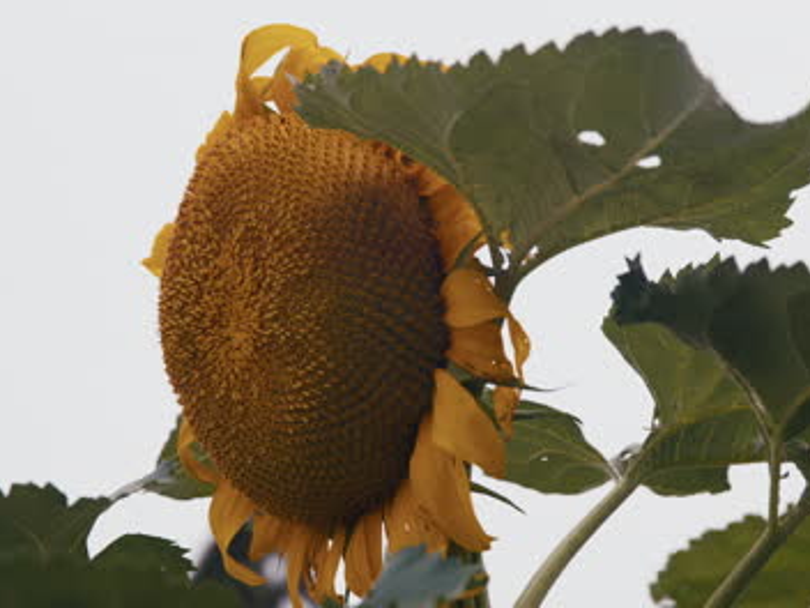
> Is the yellow petal at (445,491) more than 6 centimeters in width? (Y/N)
N
> how big is the yellow petal at (445,491) lengthwise
Tell me briefly.
A ruler laid along the yellow petal at (445,491) would read about 6.6 centimeters.
> How far does the dark brown seed disc extend at its longest? Tell me briefly.
A ruler laid along the dark brown seed disc would read about 20.2 centimeters.
